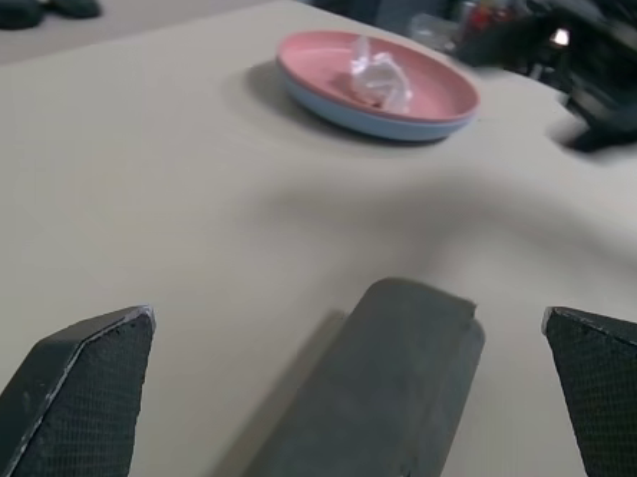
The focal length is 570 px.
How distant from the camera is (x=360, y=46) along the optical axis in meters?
0.560

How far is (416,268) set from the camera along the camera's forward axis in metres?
0.340

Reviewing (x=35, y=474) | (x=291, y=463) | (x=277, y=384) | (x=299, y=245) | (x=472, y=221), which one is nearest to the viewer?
(x=35, y=474)

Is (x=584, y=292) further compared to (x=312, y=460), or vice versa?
(x=584, y=292)

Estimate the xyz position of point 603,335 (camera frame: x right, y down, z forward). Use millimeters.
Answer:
(43, 15, 85)

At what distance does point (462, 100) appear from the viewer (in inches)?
21.34

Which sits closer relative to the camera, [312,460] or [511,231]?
[312,460]

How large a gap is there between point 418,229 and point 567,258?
0.106 meters

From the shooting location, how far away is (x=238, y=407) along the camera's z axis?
0.750 ft

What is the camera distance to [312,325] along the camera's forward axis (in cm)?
27.9

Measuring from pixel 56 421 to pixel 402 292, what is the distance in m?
0.213

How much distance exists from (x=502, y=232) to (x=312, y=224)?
13.8 cm

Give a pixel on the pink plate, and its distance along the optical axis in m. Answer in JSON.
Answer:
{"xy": [319, 62], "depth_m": 0.565}

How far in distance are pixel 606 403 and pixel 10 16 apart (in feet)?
1.950

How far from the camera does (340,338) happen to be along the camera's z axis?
24.6 centimetres

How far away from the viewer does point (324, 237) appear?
347 mm

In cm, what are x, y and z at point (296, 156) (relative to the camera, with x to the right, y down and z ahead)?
(-1.6, -6.0, 42.5)

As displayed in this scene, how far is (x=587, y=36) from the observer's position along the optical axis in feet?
0.898
